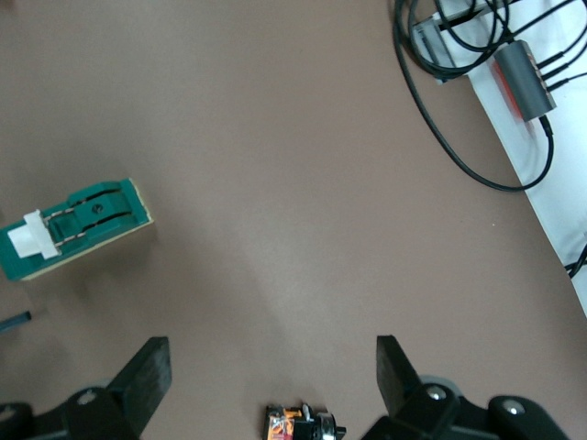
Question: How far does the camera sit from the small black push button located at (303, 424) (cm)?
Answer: Estimated at 32.6 cm.

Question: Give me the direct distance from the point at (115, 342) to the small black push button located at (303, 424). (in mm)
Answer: Roughly 190 mm.

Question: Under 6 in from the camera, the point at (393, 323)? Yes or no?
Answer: no

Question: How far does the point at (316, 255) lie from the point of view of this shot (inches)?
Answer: I'd say 14.7 in.

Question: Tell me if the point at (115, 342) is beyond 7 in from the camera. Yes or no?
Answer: yes

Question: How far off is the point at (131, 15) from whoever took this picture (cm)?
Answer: The camera is 35.6 cm from the point at (131, 15).

